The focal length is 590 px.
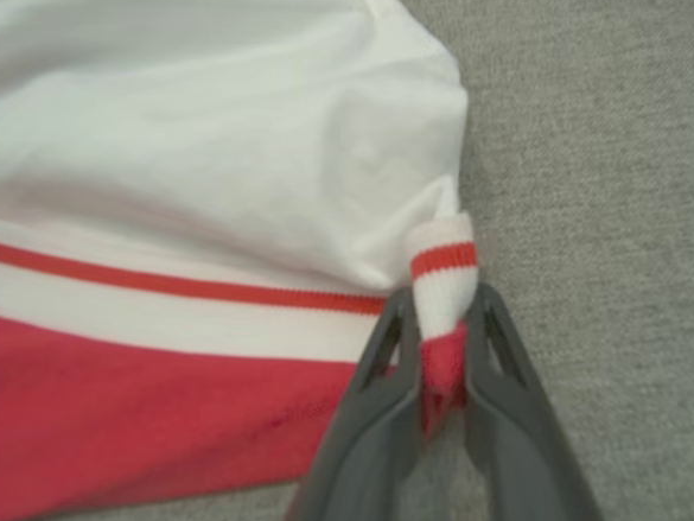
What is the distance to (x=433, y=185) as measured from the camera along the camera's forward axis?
0.351 feet

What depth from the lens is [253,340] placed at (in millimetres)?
109

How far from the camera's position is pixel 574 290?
0.10 metres

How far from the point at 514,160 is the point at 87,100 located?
9.1 centimetres

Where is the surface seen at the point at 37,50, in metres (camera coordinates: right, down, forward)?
(-0.066, -0.045, 0.134)

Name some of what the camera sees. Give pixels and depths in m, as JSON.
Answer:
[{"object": "white sleeve", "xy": [113, 93], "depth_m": 0.130}]

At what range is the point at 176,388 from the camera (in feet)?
0.36

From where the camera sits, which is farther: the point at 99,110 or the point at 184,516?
the point at 99,110

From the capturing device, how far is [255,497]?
10.1 centimetres

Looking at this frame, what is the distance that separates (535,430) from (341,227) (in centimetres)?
5.2

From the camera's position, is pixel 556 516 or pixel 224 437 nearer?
pixel 556 516

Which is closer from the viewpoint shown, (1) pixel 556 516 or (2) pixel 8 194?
(1) pixel 556 516

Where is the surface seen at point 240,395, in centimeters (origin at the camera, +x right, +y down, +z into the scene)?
(-1.8, 2.4, 10.5)

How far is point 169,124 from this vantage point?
0.12 m

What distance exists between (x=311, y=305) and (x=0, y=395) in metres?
0.06

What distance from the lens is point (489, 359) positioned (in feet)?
0.26

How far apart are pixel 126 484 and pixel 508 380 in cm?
7.0

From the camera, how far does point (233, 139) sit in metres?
0.11
